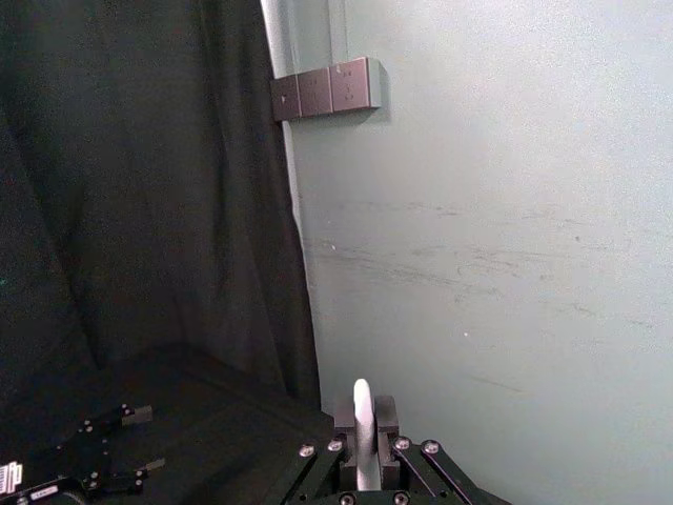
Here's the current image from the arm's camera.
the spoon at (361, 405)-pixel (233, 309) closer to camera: the spoon at (361, 405)
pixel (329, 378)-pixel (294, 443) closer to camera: pixel (294, 443)
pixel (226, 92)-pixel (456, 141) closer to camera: pixel (456, 141)
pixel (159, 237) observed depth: 901 millimetres
